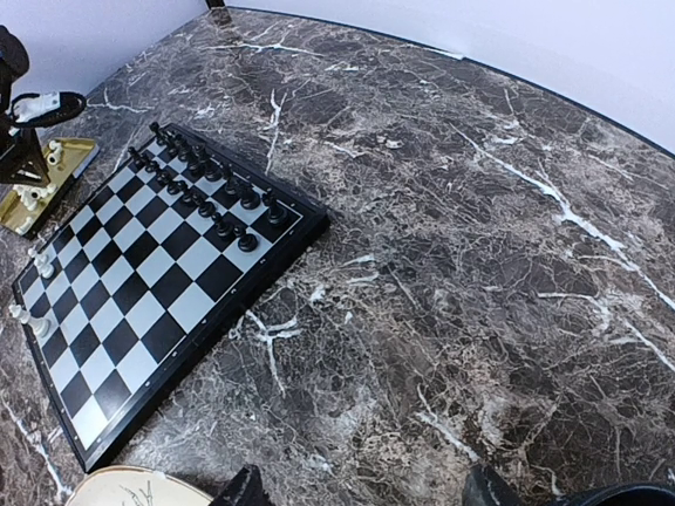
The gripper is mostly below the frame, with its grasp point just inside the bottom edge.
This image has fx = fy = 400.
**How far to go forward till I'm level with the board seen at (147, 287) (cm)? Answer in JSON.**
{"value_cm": 21.0}

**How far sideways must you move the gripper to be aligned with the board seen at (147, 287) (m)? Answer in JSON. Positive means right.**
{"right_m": -0.184}

